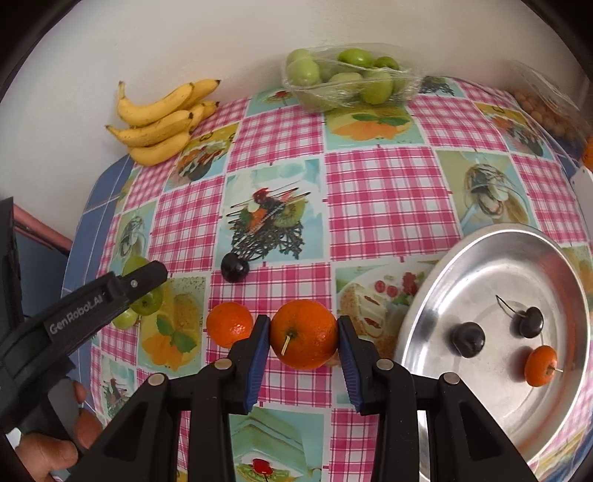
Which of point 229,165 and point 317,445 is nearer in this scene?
point 317,445

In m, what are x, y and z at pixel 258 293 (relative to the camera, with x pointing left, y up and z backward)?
(0.039, -0.029, -0.205)

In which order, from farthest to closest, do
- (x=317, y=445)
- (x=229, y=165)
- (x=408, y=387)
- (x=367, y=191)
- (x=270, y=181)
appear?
1. (x=229, y=165)
2. (x=270, y=181)
3. (x=367, y=191)
4. (x=317, y=445)
5. (x=408, y=387)

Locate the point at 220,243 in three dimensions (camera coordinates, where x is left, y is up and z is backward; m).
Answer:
(0.086, 0.019, -0.234)

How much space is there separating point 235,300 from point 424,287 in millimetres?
164

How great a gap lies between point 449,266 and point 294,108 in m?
0.296

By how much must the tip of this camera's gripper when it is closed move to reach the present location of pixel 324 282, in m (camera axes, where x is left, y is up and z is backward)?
(-0.019, 0.019, -0.063)

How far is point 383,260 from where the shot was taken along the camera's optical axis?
0.603 feet

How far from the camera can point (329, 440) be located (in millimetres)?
146

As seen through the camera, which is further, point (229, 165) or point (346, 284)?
point (229, 165)

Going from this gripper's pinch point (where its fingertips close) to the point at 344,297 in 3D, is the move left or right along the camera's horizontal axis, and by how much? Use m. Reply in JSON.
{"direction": "right", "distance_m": 0.034}

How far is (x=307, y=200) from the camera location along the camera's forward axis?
0.725 ft

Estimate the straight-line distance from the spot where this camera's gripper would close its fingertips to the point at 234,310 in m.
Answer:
0.071

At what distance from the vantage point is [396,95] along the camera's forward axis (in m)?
0.216

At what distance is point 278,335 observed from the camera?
0.370 ft

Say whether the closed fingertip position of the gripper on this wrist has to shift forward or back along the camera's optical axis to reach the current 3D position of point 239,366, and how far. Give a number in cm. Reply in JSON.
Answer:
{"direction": "back", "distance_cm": 4.9}

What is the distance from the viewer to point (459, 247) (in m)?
0.138

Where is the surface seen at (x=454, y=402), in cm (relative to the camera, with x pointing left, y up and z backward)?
(-5.2, -4.8, -5.3)

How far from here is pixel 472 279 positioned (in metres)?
0.153

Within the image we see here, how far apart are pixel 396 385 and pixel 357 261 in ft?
0.432

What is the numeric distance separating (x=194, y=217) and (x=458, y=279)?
288mm

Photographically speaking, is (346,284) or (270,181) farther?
(270,181)

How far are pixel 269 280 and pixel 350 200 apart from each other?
10.7 centimetres

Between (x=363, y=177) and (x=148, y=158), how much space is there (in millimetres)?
372

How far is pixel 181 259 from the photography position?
0.797ft

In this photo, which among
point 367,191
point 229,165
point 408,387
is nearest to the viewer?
point 408,387

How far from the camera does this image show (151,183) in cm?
32.1
